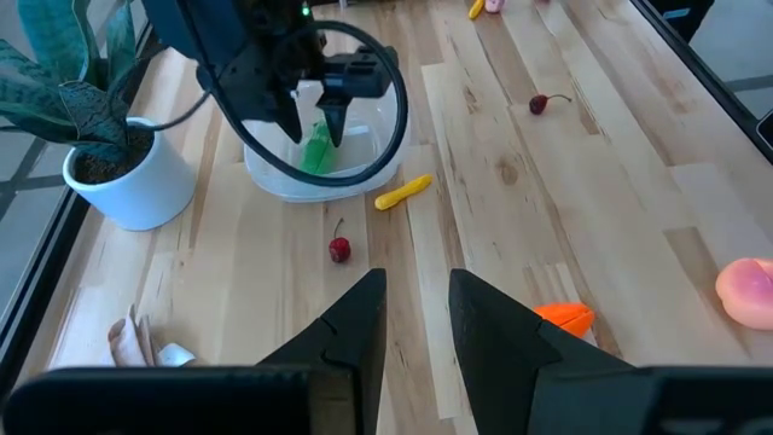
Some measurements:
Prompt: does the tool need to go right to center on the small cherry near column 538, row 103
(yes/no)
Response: yes

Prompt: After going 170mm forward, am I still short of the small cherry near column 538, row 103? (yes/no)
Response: yes

